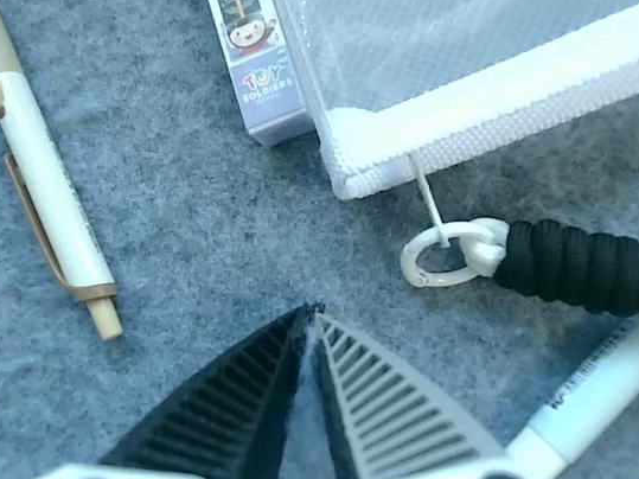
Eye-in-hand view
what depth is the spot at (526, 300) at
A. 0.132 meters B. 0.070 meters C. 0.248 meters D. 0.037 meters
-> A.
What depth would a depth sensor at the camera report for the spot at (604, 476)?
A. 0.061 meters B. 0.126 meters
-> B.
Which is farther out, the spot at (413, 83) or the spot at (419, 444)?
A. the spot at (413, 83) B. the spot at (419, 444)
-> A.
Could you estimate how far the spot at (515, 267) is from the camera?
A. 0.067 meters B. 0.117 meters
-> B.
